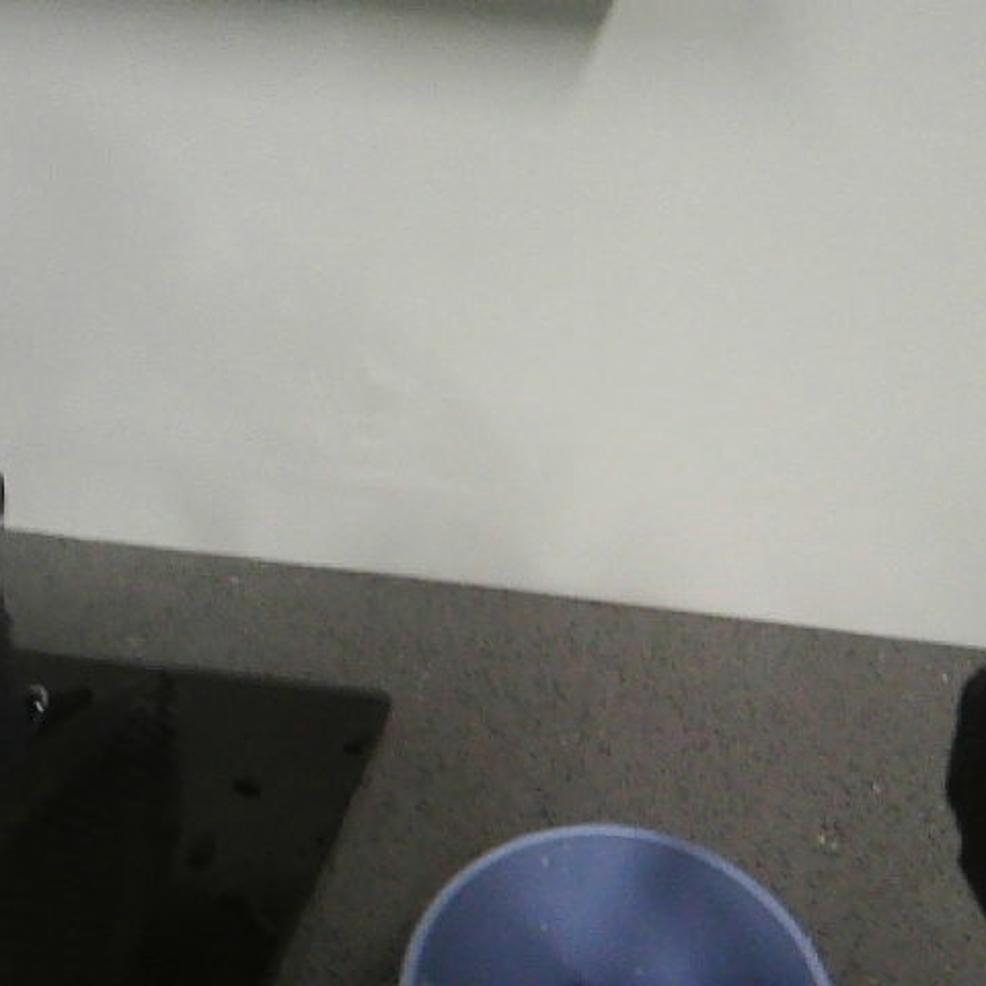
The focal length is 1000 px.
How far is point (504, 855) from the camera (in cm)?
23.8
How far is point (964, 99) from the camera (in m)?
0.429
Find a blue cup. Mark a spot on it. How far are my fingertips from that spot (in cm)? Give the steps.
Where the fingertips would meet: pixel (587, 744), depth ≈ 11.7 cm
Blue cup: pixel (584, 904), depth ≈ 24.6 cm
Forward = object depth - fingertip depth = 24.6 - 11.7 = 12.9 cm
Right of the fingertips ≈ 0.0 cm
Down from the fingertips ≈ 7.3 cm
Distance = √(forward² + right² + down²) = √(12.9² + 0.0² + 7.3²) = 14.8 cm
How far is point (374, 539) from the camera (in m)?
0.537
